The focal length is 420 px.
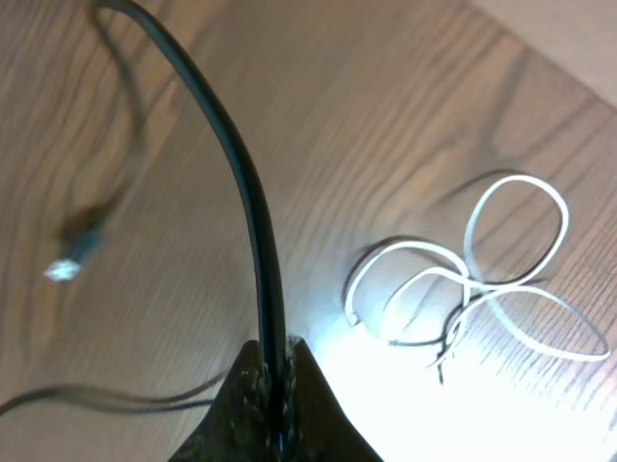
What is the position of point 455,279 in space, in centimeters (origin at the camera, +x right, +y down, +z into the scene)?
(11.2, 3.7, 33.5)

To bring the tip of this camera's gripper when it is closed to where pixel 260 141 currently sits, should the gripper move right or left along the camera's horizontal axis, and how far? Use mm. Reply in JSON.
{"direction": "left", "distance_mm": 25}

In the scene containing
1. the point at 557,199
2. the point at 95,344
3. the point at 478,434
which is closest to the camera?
the point at 95,344

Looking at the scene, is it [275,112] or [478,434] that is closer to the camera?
[275,112]

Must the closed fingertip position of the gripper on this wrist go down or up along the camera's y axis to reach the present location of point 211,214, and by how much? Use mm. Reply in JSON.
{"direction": "up", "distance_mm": 46}

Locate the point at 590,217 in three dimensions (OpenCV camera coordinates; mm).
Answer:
(214, -10, 340)

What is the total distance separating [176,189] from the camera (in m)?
0.296

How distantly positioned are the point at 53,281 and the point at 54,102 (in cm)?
13.2

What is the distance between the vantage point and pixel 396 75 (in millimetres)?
303

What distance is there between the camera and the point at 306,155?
1.000ft

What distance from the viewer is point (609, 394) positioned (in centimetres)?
37.0

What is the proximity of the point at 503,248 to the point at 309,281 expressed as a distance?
151mm

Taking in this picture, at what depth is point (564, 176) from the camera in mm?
332

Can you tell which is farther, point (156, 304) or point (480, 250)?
point (480, 250)

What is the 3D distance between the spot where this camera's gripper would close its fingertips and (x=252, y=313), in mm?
229

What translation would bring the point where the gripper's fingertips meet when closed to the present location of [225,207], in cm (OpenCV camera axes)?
(-5.1, -5.2, 20.9)

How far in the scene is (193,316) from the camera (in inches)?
12.34

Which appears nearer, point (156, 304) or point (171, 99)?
point (171, 99)

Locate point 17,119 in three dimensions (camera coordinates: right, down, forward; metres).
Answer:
(-0.206, -0.079, 0.274)

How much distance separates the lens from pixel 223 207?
30.3 cm

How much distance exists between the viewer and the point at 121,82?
279mm

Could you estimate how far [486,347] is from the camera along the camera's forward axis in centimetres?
34.8

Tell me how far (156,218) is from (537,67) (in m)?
0.297

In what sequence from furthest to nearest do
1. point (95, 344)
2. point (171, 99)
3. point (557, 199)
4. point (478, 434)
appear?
1. point (478, 434)
2. point (557, 199)
3. point (95, 344)
4. point (171, 99)

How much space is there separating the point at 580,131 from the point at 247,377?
34.2cm

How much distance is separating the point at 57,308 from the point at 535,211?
1.218ft

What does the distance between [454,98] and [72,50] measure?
0.893 ft
